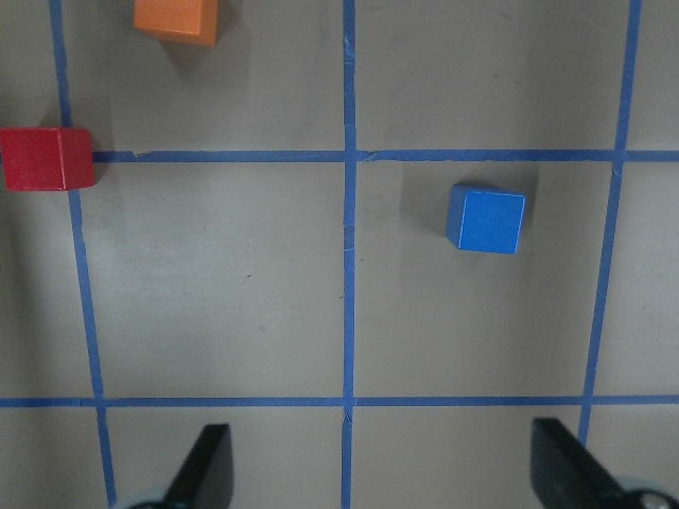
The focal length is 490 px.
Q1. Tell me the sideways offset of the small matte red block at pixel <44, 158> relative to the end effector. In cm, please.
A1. 24.6 centimeters left

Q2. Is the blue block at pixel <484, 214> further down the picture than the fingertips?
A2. no

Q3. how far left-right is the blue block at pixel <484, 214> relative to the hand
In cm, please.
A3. 10.2 centimeters right

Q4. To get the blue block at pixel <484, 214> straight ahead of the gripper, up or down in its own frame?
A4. up

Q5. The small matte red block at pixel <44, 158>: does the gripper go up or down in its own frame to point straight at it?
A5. up

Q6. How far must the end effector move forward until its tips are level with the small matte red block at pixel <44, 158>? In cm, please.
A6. 23.8 centimeters

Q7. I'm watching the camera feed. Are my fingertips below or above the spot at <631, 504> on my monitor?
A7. above

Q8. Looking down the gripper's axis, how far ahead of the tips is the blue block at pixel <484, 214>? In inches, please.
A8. 9.7 inches

